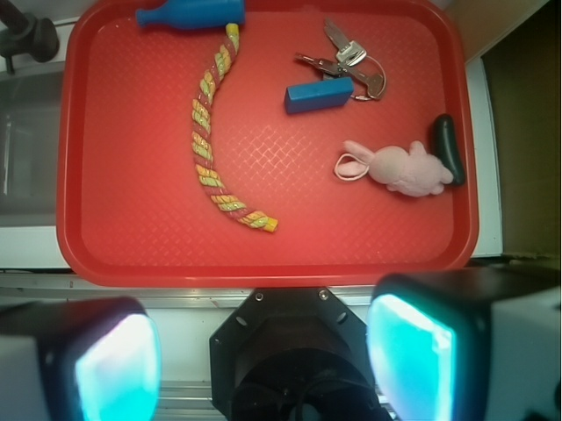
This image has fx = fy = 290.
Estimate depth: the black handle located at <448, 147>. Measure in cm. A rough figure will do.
27 cm

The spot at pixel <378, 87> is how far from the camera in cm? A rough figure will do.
29 cm

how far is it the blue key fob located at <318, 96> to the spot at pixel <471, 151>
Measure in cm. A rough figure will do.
16 cm

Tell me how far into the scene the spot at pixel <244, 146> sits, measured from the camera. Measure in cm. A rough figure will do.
29 cm

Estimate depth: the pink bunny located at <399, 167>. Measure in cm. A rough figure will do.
26 cm

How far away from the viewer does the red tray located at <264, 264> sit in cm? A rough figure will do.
28 cm

